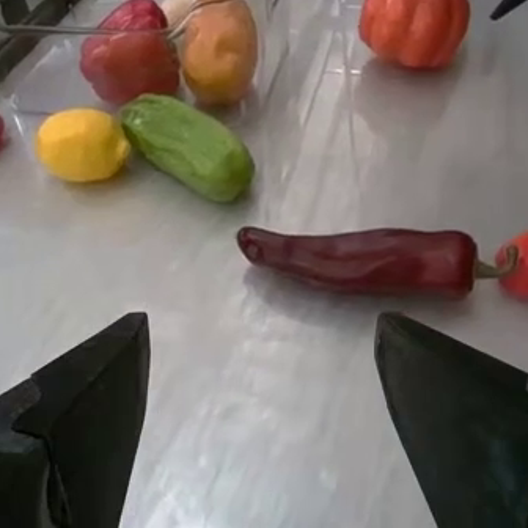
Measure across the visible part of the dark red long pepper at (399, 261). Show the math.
True span ≈ 14.2 cm
Endpoints: (246, 257), (515, 265)
Span in the image = sqrt((515 - 246)^2 + (265 - 257)^2) = 269 px
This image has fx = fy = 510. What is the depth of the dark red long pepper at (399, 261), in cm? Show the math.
Depth = focal length * true span / span in the image = 510 * 14.2 / 269 = 26.9 cm
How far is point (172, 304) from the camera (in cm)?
30.5
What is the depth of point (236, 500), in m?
0.233
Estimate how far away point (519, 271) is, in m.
0.263
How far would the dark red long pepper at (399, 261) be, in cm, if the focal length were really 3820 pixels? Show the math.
Depth = focal length * true span / span in the image = 3820 * 14.2 / 269 = 201.7 cm
